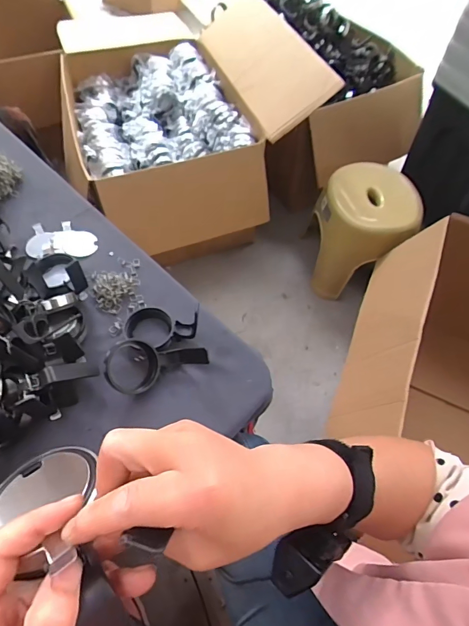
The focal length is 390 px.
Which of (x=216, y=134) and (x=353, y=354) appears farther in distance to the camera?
(x=216, y=134)

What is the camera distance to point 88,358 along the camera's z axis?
0.539 metres

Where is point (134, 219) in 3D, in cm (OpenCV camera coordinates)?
(-26.3, -24.3, 101.4)

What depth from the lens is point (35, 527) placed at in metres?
0.189

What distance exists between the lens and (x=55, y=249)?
627mm

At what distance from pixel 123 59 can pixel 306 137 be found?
0.631 m

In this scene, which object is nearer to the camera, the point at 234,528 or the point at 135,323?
the point at 234,528

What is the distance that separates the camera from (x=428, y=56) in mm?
1184

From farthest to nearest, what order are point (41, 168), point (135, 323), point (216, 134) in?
point (216, 134) > point (41, 168) > point (135, 323)

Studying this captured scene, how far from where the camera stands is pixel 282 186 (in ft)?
3.636

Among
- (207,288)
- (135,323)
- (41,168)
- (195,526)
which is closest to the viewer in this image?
(195,526)

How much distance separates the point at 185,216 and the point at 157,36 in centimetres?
62.2

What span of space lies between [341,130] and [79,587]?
3.631 ft

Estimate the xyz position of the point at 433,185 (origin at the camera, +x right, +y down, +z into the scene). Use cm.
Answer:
(47.8, -30.6, 93.4)

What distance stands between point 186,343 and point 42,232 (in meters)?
0.325

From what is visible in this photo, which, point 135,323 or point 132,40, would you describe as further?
point 132,40

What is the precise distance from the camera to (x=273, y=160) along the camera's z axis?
1.092m

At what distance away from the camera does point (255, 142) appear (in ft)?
3.165

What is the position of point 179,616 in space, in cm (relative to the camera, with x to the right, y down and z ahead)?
(-10.8, 60.0, 76.8)

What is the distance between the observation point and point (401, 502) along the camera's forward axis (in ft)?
1.027

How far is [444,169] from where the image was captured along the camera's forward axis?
912 mm

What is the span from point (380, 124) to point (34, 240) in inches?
34.28

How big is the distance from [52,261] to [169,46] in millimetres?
949
